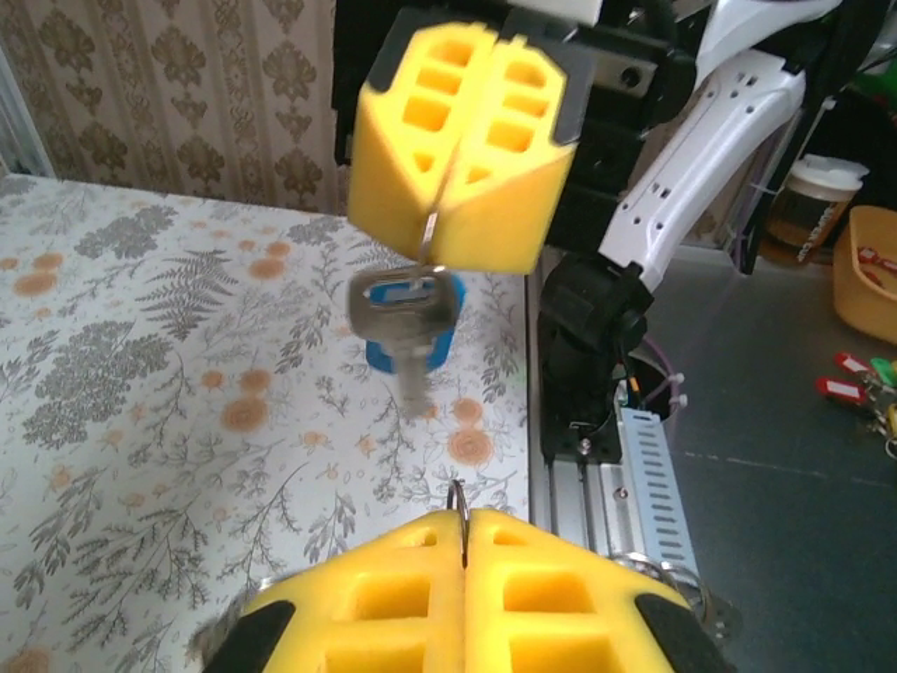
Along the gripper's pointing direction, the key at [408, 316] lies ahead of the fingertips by 0.04m.
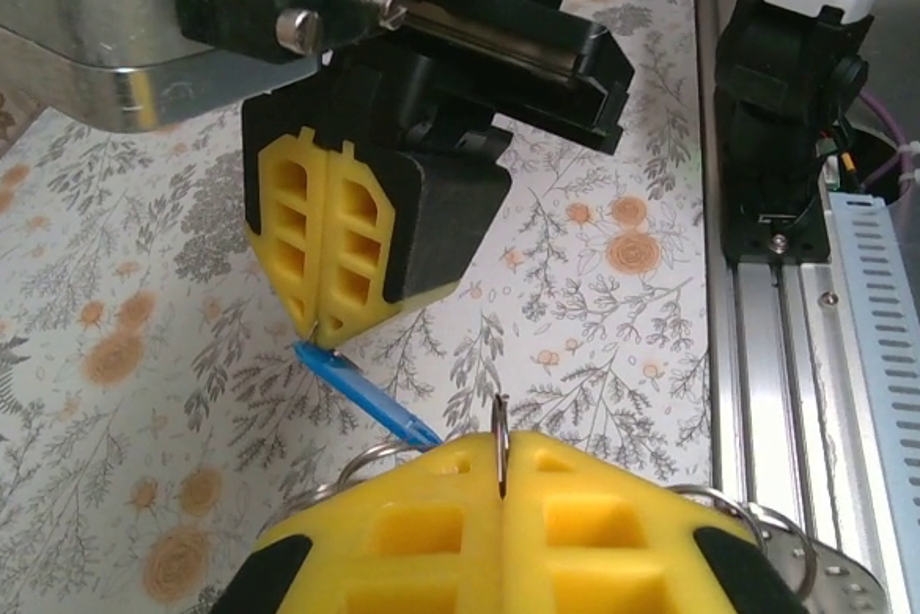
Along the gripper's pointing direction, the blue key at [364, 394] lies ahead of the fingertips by 0.06m.
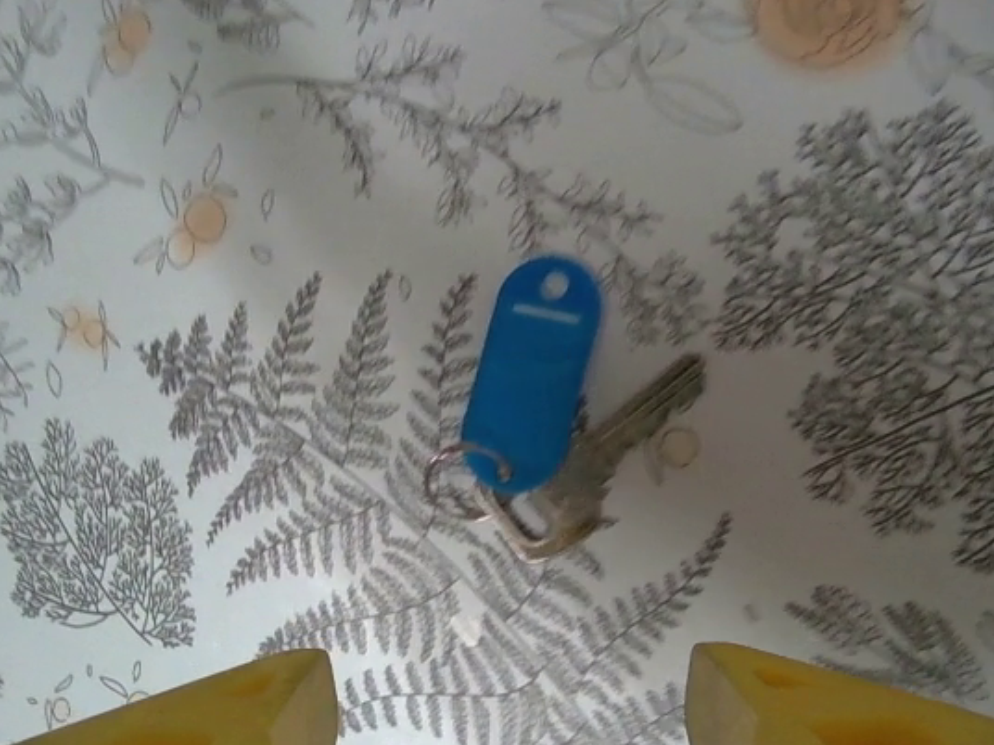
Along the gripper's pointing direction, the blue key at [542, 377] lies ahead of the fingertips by 0.06m.
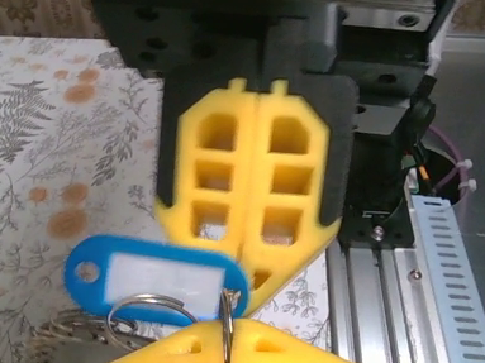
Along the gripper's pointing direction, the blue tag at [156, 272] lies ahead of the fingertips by 0.03m.
